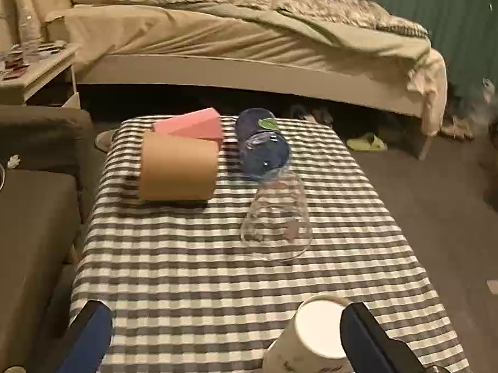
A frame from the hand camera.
**Is the x-value of the blue bottle at <262, 148> larger than that of the brown cardboard tube in the image?**
yes

**If I drag the brown cardboard tube straight away from the blue bottle at <262, 148>, which way does it move in the image, right or left?**
left

